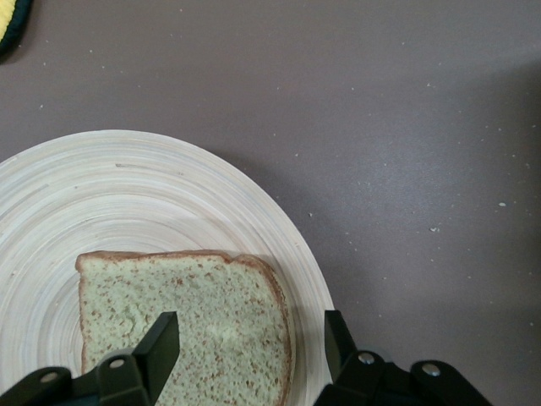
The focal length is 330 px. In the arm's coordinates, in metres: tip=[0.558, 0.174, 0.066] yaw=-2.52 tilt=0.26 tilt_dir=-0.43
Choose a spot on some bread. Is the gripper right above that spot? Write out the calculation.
Bread: at (228, 300)
Going straight down, the gripper lands at: (259, 312)
Offset right in the picture ≈ -0.018 m
Offset up in the picture ≈ 0.006 m
Picture right, in the arm's axes = (cos(yaw), sin(yaw)) = (cos(-2.52), sin(-2.52)) = (-0.813, -0.582)
Picture up, in the arm's axes = (-sin(yaw), cos(yaw)) = (0.582, -0.813)
Move = offset right × picture right + offset up × picture up = -0.018 × (-0.813, -0.582) + 0.006 × (0.582, -0.813) = (0.018, 0.006) m
Target = tip + move = (0.558, 0.174) + (0.018, 0.006) = (0.576, 0.180) m
Distance to move = √(0.018² + 0.006²) = 0.019 m
Lined up (within 0.02 m)? 0.019 < 0.02, so yes
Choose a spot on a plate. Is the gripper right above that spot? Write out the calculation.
Plate: at (113, 189)
Going straight down, the gripper lands at: (259, 312)
Offset right in the picture ≈ -0.104 m
Offset up in the picture ≈ 0.078 m
Picture right, in the arm's axes = (cos(yaw), sin(yaw)) = (cos(-2.52), sin(-2.52)) = (-0.813, -0.582)
Picture up, in the arm's axes = (-sin(yaw), cos(yaw)) = (0.582, -0.813)
Move = offset right × picture right + offset up × picture up = -0.104 × (-0.813, -0.582) + 0.078 × (0.582, -0.813) = (0.130, -0.003) m
Target = tip + move = (0.558, 0.174) + (0.130, -0.003) = (0.688, 0.171) m
Distance to move = √(0.130² + (-0.003)²) = 0.130 m
Lined up (within 0.02 m)? 0.130 ≥ 0.02, so no
